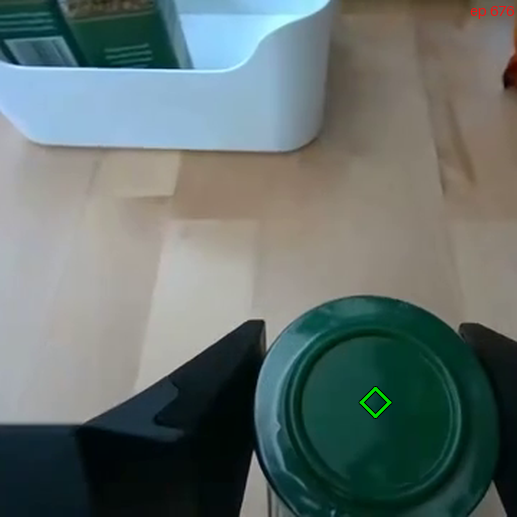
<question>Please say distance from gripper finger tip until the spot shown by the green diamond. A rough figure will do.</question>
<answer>1 inch</answer>
